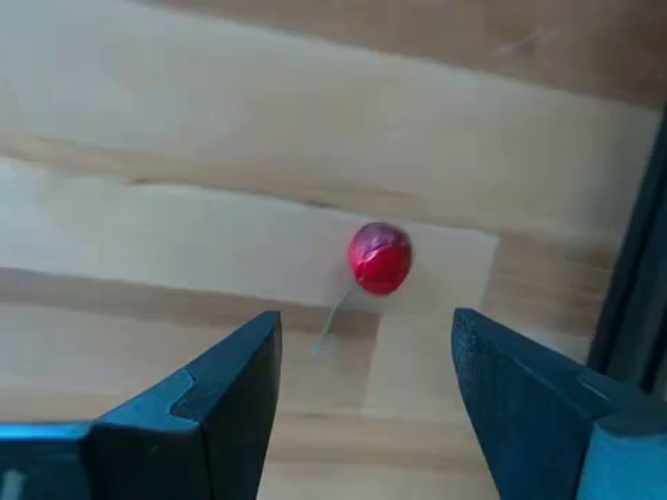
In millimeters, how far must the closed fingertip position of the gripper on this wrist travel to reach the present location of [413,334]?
70

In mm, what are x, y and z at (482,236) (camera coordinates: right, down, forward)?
(56, -5, 170)

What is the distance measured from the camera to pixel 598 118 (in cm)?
16.6

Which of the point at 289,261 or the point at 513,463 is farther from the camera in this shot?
the point at 289,261

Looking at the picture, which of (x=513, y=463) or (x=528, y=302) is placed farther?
(x=528, y=302)

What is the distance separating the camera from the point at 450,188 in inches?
6.46

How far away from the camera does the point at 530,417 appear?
0.073 m

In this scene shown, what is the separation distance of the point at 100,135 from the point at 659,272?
0.668 ft

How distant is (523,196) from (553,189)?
0.040 ft

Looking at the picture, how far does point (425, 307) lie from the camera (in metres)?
0.173

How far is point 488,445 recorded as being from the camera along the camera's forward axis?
0.088 metres

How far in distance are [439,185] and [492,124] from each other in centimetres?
2.8

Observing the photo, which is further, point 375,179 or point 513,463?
point 375,179

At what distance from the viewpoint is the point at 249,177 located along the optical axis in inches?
6.02

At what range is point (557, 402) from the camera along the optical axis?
65 mm

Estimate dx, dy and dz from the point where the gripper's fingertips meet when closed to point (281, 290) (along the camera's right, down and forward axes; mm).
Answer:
(-27, -4, 54)

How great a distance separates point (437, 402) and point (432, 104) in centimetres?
11.5

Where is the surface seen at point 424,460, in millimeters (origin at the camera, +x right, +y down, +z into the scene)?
(38, 88, 188)

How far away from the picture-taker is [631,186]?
17.5cm

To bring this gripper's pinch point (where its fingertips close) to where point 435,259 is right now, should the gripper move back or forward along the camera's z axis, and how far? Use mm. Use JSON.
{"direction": "forward", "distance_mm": 60}

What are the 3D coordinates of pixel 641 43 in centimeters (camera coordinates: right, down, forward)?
(11.0, -7.4, 16.2)

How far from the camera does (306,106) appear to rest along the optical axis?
0.493 feet

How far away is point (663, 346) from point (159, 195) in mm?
195

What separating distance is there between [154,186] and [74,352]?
6.7 cm

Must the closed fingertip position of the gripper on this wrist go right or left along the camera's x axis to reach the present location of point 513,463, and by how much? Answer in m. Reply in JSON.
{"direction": "right", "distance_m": 0.023}
